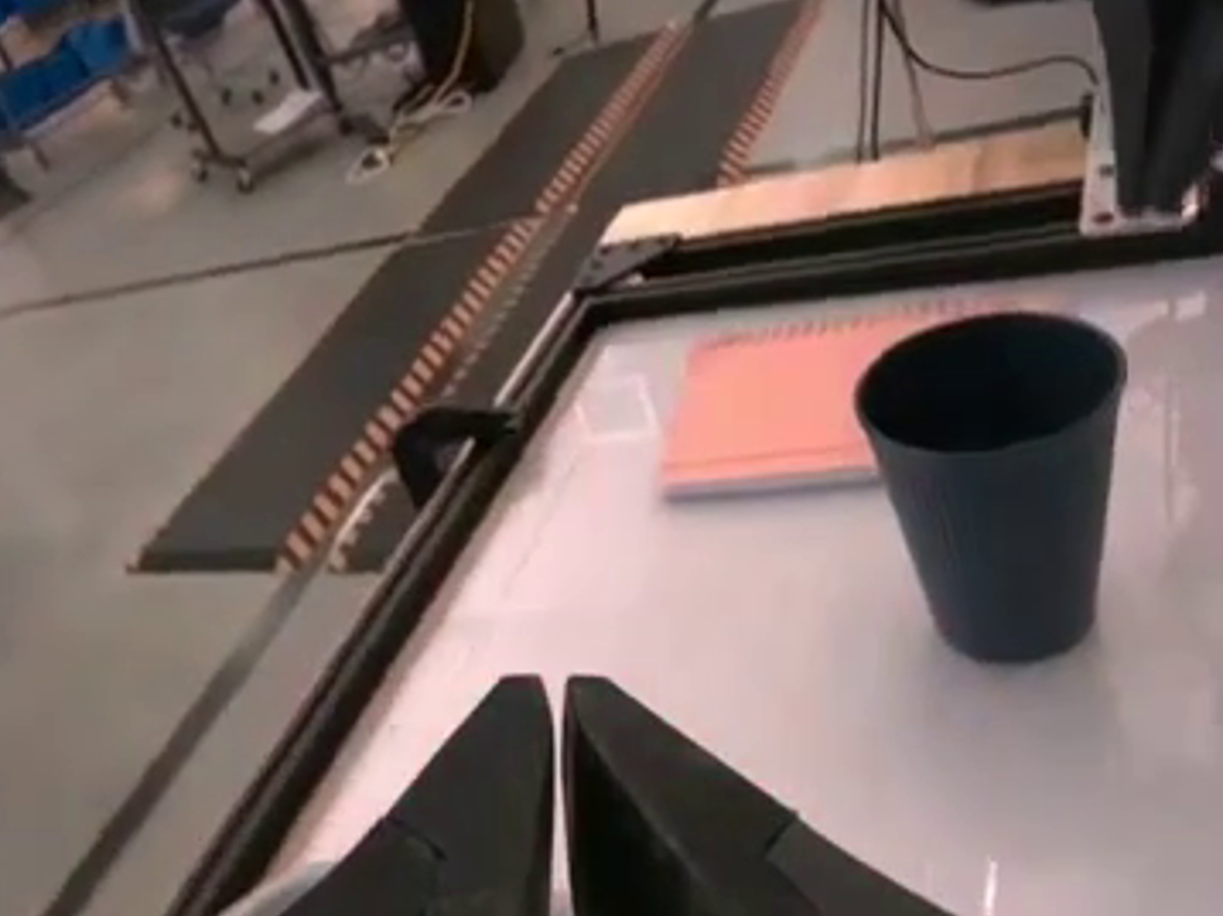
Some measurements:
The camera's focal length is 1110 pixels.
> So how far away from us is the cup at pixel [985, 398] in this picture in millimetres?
396
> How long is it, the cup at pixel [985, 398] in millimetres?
120
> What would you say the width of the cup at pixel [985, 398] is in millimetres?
73
